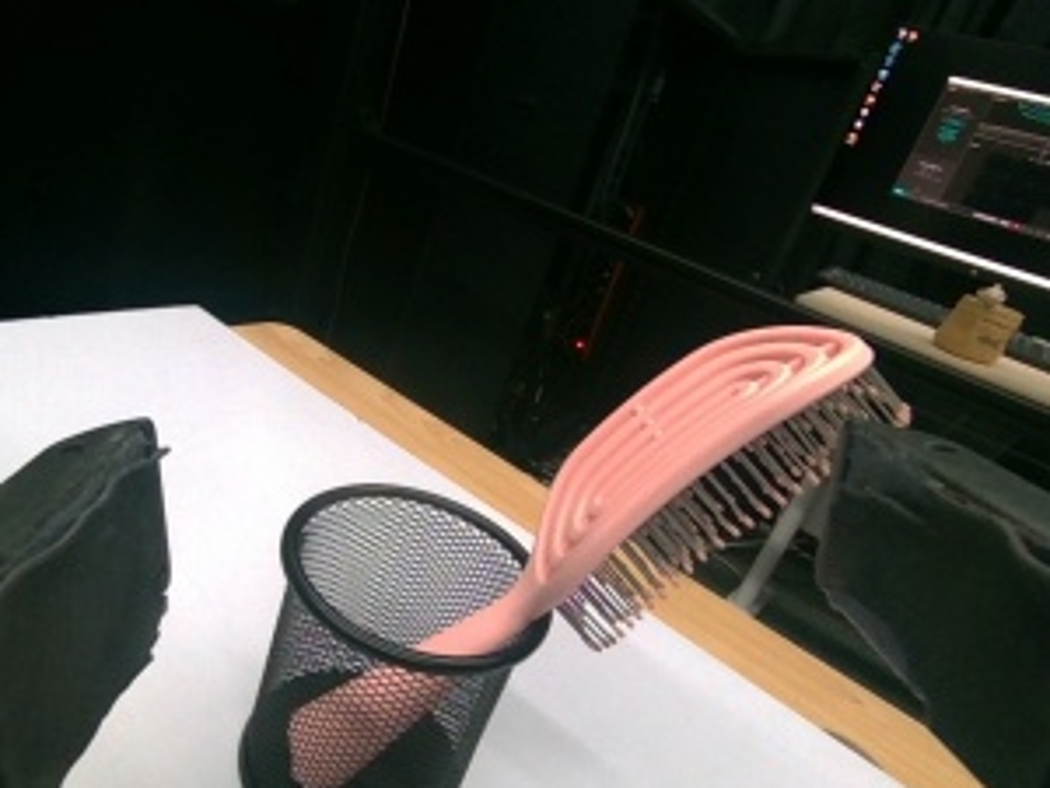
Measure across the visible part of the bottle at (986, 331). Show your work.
True size: about 8.0 cm
Opposite edges: (957, 308), (1004, 345)
Size in the image = sqrt((1004 - 957)^2 + (345 - 308)^2) = 60 px
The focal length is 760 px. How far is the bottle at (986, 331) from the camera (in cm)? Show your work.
Depth = focal length * true size / size in the image = 760 * 8.0 / 60 = 101.3 cm
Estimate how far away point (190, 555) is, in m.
0.366
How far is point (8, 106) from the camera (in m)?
1.062
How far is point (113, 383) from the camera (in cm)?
48.7
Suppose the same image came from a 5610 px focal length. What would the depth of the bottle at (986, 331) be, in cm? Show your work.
Depth = focal length * true size / size in the image = 5610 * 8.0 / 60 = 748.0 cm
